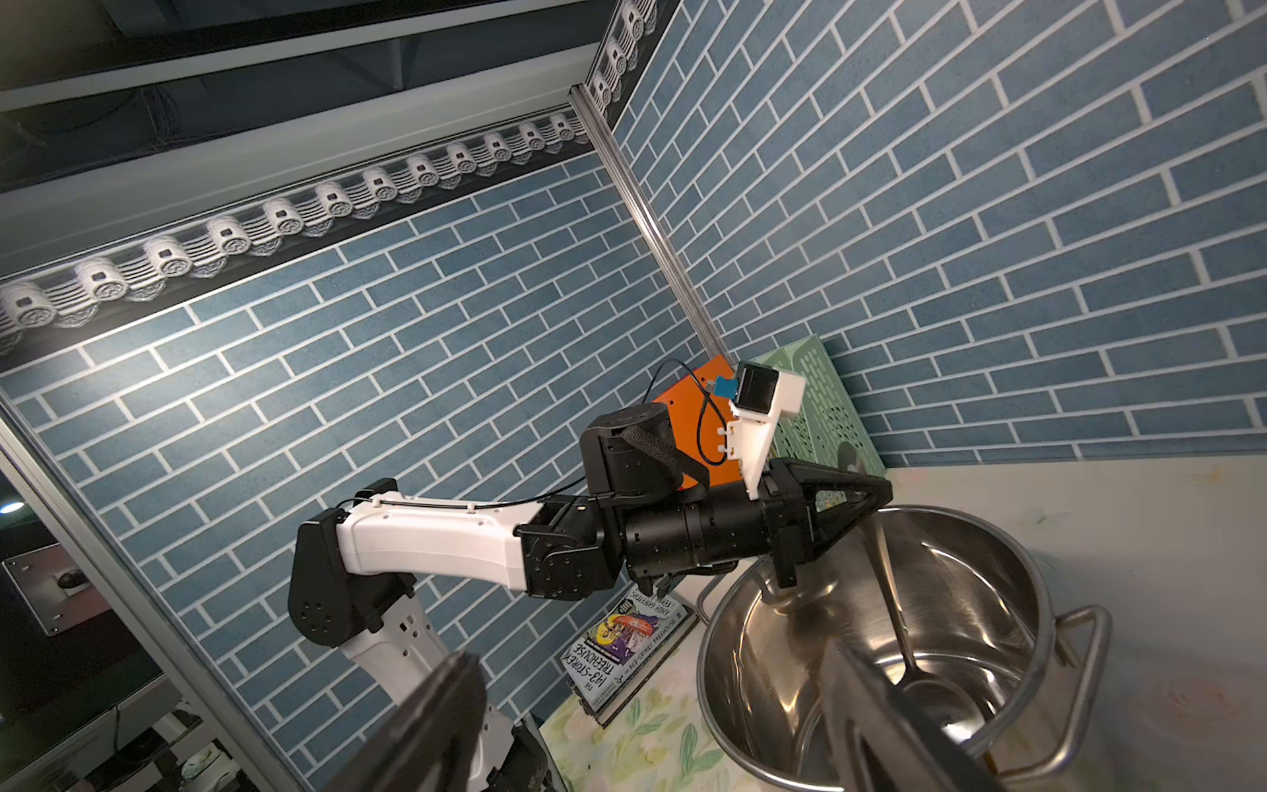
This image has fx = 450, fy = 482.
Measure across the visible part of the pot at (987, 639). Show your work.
Actual size ~ 27.5 cm
Edges: (700, 653), (1108, 641)
Size in pixels = sqrt((1108 - 700)**2 + (653 - 641)**2) = 408 px
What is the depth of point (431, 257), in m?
0.81
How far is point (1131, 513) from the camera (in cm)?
48.7
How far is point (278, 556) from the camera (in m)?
0.68
